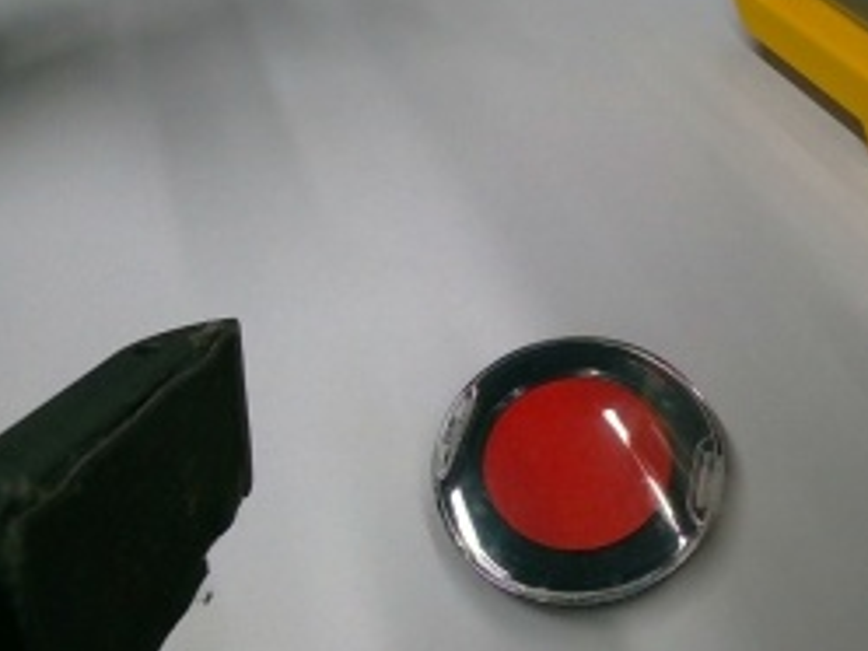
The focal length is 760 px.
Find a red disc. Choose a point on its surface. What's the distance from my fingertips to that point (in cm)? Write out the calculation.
Where the fingertips would meet: at (601, 331), depth: about 11.2 cm
Red disc: at (575, 463), depth: about 16.2 cm
Ahead = object depth - fingertip depth = 16.2 - 11.2 = 5.0 cm
Right of the fingertips: about -0.1 cm
Down from the fingertips: about 3.1 cm
Distance = sqrt(ahead^2 + right^2 + down^2) = sqrt(5.0^2 + (-0.1)^2 + 3.1^2) = 5.9 cm
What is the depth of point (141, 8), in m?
0.332
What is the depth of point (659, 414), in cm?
16.7
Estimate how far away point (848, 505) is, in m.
0.158
